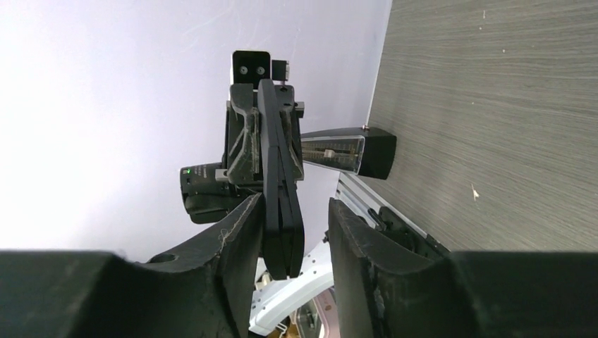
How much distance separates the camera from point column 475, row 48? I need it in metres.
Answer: ~0.422 m
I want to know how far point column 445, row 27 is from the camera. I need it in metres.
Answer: ~0.477 m
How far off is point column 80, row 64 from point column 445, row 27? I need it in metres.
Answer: ~0.647 m
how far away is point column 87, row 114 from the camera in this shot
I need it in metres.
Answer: ~0.599 m
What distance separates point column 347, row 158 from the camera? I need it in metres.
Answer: ~0.591 m
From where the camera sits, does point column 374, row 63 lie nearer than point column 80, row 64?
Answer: no
